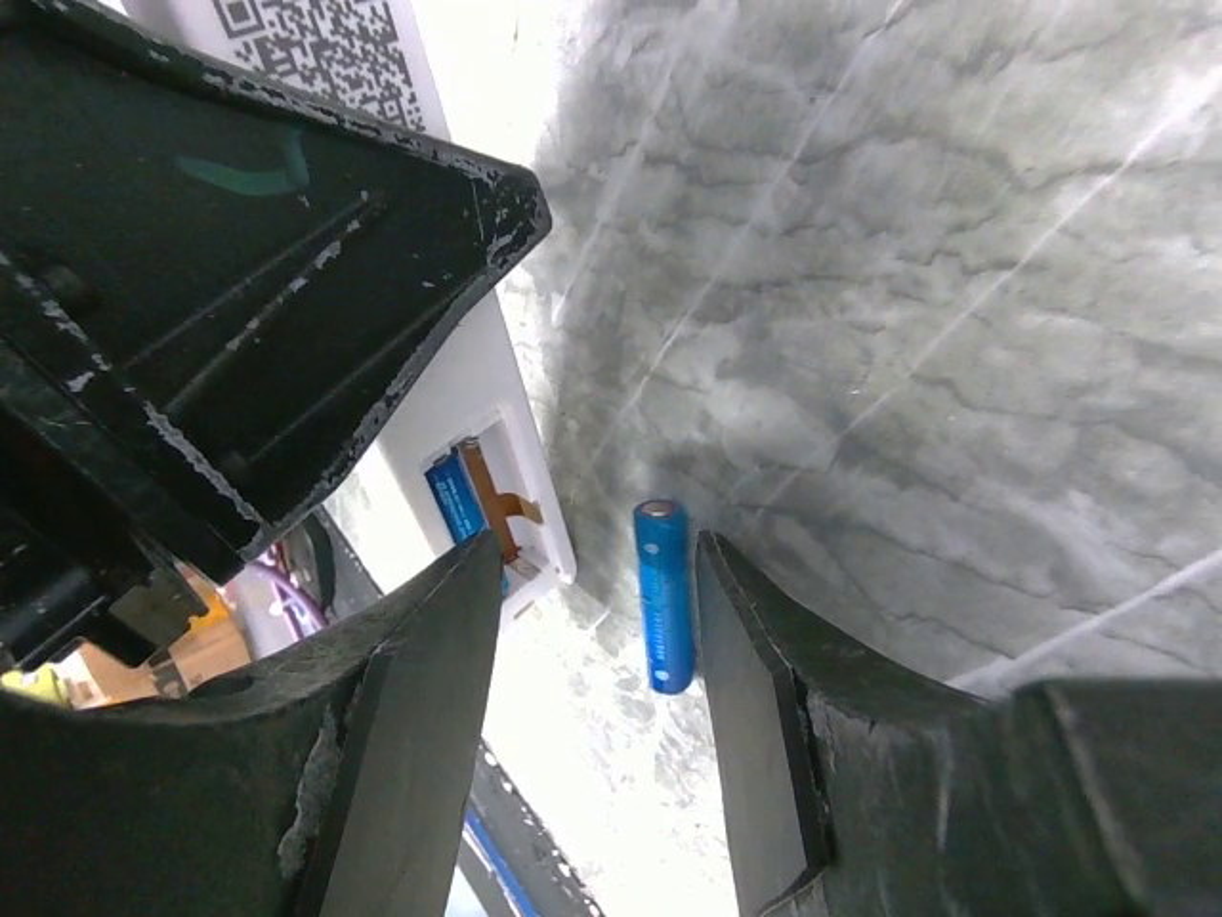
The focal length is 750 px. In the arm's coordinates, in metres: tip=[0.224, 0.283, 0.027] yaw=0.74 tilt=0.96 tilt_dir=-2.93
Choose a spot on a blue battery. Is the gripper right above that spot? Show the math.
Blue battery: pixel (659, 520)
Where the gripper would land: (641, 529)
Error right in the picture ≈ 0.003 m
Error up in the picture ≈ 0.002 m
Picture right, in the arm's axes = (cos(yaw), sin(yaw)) = (cos(0.74), sin(0.74)) = (0.738, 0.674)
Picture up, in the arm's axes = (-sin(yaw), cos(yaw)) = (-0.674, 0.738)
Move = error right × picture right + error up × picture up = 0.003 × (0.738, 0.674) + 0.002 × (-0.674, 0.738) = (0.001, 0.003) m
Goal = tip + move = (0.224, 0.283) + (0.001, 0.003) = (0.225, 0.286) m
Distance to move = √(0.001² + 0.003²) = 0.003 m
Lined up (within 0.02 m)? 0.003 < 0.02, so yes
